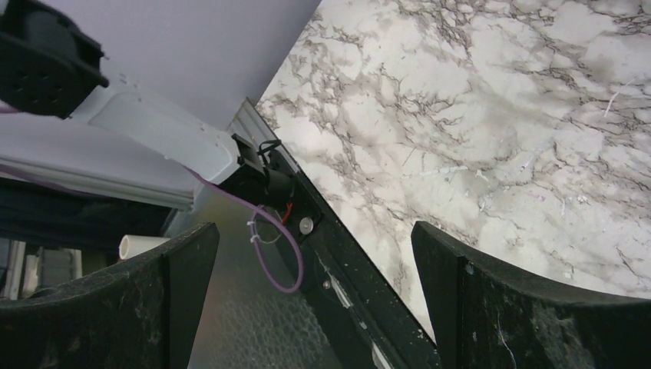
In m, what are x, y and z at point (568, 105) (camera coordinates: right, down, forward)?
(0.248, -0.083, 0.339)

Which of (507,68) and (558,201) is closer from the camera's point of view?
(558,201)

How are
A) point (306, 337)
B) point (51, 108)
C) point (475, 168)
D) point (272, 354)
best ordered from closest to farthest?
point (51, 108) < point (475, 168) < point (306, 337) < point (272, 354)

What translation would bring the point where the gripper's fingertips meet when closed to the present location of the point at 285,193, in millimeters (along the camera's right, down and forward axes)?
(-65, -7, 410)

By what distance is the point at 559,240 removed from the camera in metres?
0.320

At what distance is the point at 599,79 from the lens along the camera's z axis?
32.6 centimetres

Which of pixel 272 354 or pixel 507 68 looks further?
pixel 272 354

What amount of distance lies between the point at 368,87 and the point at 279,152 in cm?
21.0

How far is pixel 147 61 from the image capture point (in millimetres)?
618

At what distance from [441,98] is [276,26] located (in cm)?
42.3

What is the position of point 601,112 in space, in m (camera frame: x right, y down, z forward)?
(0.266, -0.072, 0.320)

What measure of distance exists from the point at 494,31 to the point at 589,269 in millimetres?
291

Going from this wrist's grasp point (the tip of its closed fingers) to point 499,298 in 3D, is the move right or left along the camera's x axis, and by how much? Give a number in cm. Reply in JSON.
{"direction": "right", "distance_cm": 4.6}

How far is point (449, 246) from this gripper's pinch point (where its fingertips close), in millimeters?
62

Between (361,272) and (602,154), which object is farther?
(361,272)

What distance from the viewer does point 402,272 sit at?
1.379ft

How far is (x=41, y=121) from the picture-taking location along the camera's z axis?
1.942 feet

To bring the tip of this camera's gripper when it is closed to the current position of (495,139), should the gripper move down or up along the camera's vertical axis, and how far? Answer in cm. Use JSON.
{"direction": "up", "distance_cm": 7.3}

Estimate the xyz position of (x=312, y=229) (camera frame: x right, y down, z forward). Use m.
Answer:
(-0.025, 0.068, 0.532)

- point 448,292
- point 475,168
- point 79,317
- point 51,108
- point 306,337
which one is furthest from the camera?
point 306,337

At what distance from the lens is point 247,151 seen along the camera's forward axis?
19.81 inches

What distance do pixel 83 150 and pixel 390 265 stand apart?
2.088 ft

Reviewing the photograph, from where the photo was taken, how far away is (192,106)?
0.716 m

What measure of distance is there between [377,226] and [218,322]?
0.402 m

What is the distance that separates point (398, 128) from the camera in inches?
18.63

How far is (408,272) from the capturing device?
0.416 m
